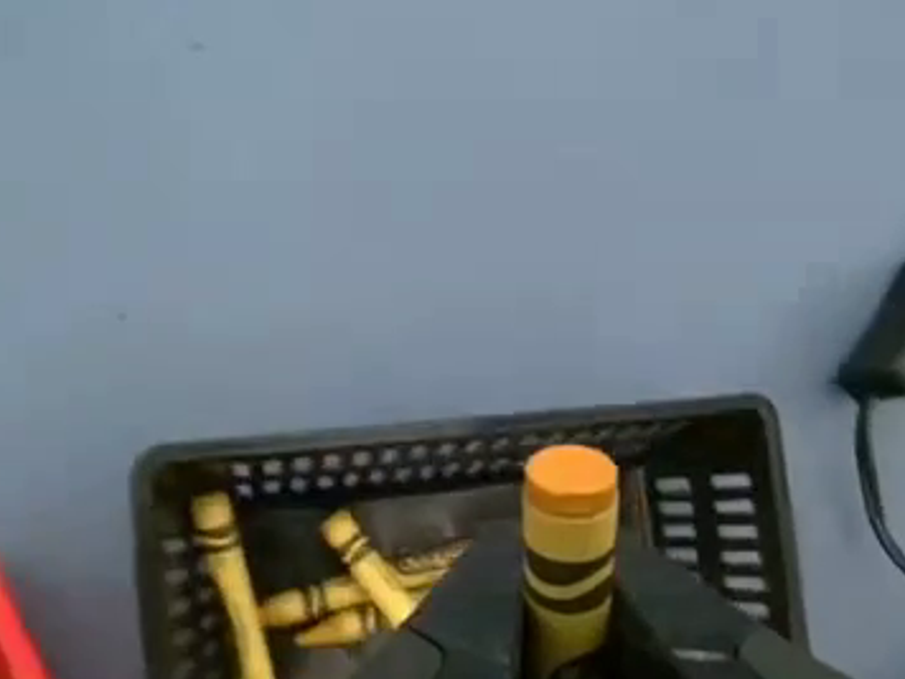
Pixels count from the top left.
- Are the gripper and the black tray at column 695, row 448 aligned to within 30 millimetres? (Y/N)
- N
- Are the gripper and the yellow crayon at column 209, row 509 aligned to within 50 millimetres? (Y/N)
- N
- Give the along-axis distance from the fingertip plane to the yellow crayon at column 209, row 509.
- 80 millimetres
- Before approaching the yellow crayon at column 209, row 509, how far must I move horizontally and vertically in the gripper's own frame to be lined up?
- left by 71 millimetres, down by 29 millimetres
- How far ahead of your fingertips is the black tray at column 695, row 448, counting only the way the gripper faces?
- 118 millimetres
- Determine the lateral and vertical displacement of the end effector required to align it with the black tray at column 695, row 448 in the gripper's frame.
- right by 52 millimetres, down by 29 millimetres
